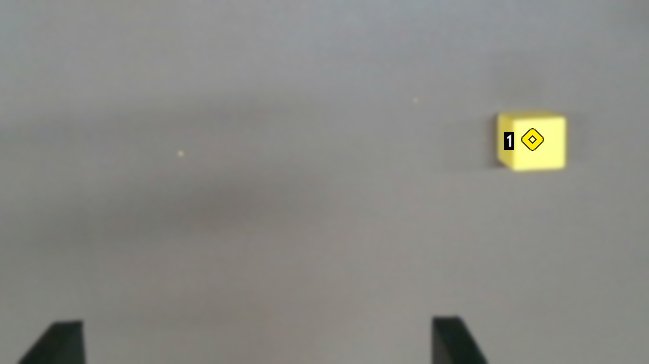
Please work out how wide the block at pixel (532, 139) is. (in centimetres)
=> Approximately 6.4 cm.
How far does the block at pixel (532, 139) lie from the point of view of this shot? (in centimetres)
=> Approximately 55.5 cm.
